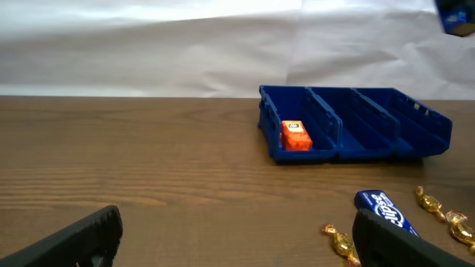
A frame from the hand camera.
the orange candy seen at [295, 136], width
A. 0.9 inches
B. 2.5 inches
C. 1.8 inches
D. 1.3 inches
C.
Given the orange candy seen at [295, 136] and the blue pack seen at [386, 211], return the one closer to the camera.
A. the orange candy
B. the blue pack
B.
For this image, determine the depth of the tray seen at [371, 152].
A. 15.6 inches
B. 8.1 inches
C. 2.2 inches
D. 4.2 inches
A.
